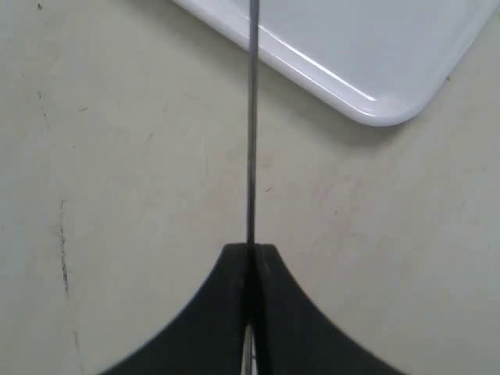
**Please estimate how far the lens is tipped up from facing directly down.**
9 degrees.

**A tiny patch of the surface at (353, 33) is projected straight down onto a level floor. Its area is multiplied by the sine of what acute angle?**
90 degrees.

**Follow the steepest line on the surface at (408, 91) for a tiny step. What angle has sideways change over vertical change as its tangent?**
64 degrees.

